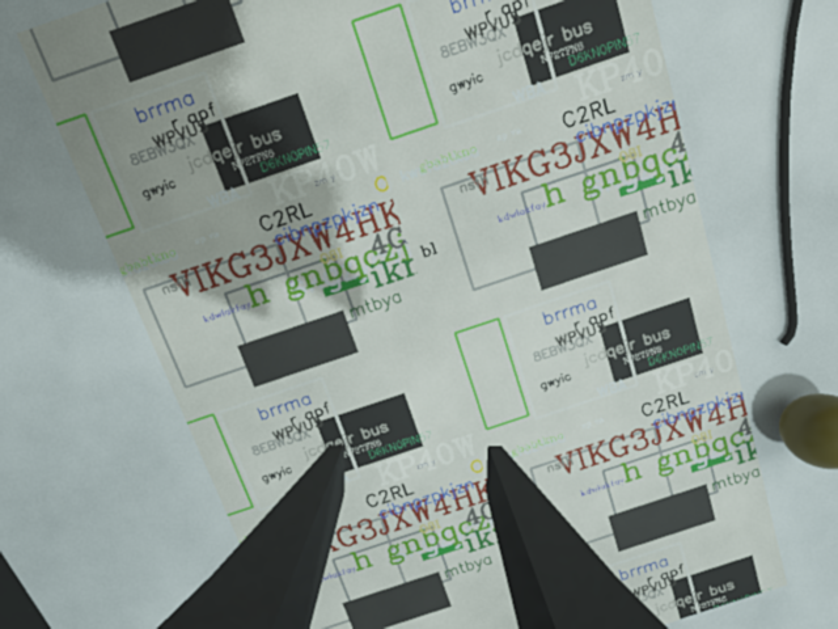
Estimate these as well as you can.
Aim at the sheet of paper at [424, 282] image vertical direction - Up
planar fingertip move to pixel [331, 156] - 1.2 inches left, then 3.1 inches up
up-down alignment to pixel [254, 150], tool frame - 3.2 inches up
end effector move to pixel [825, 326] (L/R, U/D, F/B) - 6.3 inches right, then 0.6 inches up, then 3.6 inches forward
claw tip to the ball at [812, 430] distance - 6.3 inches
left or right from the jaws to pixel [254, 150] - Left
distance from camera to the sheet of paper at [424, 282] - 7.6 inches
